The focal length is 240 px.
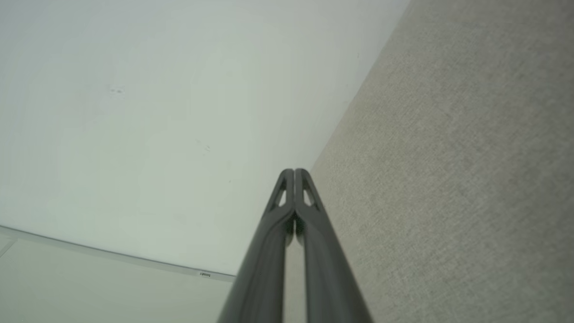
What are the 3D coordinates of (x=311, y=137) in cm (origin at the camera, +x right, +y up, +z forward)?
(6.7, 6.8, 64.2)

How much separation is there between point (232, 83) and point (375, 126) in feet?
1.313

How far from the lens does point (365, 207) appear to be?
0.252 meters

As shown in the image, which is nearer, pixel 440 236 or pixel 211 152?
pixel 440 236

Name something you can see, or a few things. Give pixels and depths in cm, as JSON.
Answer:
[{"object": "small label", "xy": [204, 274], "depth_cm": 109.8}, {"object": "pale strip", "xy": [107, 254], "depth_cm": 99.3}]

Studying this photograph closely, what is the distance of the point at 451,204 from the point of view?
6.23 inches

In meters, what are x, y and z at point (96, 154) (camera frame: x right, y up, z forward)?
(-0.581, 0.021, 0.712)

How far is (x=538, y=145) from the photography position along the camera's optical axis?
0.388 feet

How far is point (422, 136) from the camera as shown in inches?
7.96

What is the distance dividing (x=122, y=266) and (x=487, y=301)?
50.58 inches

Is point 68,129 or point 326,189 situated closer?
point 326,189

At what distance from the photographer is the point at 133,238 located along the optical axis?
959 mm

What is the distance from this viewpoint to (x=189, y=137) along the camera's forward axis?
663 mm

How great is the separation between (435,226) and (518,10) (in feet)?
0.530

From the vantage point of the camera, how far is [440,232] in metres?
0.160

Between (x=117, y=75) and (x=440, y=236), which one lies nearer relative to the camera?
(x=440, y=236)

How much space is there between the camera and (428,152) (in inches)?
7.48

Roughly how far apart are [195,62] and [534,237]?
0.612 meters
